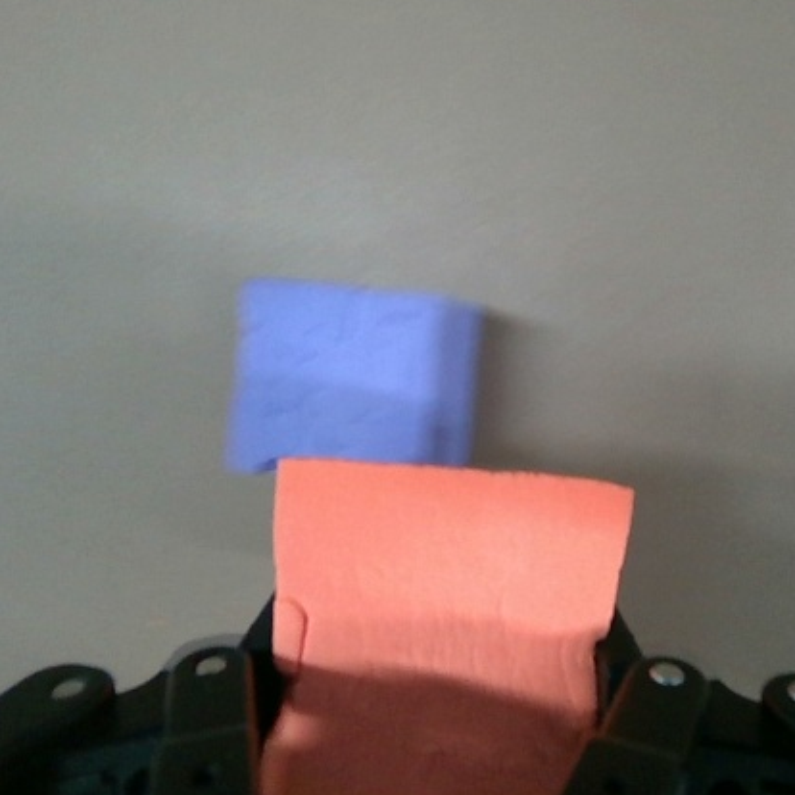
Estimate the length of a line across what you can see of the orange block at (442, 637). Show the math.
Real size ≈ 5.4 cm
Endpoints: (275, 628), (591, 645)
Size in pixels = sqrt((591 - 275)^2 + (645 - 628)^2) = 316 px
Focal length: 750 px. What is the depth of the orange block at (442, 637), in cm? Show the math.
Distance = focal length * real size / size in pixels = 750 * 5.4 / 316 = 12.8 cm
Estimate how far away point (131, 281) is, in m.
0.295
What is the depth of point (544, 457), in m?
0.266
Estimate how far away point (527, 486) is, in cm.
13.2
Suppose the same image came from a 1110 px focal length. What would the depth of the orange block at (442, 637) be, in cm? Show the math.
Distance = focal length * real size / size in pixels = 1110 * 5.4 / 316 = 19.0 cm
